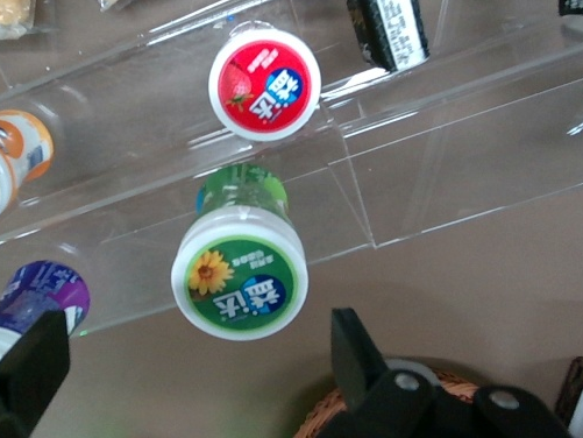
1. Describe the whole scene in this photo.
Several small round containers with colorful labels, including a red one and a green one, sit on a clear plastic tiered rack. Part of a woven basket shows at the bottom, and black gripper fingers reach in from the lower edge. The surface behind is a plain brownish grey.
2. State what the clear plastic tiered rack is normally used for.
Displaying or holding small products
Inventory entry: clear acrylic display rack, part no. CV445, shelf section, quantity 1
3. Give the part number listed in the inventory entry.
CV445
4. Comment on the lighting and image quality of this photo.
Dim and slightly soft, with some reflections
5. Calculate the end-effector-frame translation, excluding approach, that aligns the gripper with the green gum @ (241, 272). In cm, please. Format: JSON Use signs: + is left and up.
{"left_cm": -1.3, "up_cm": 0.6}
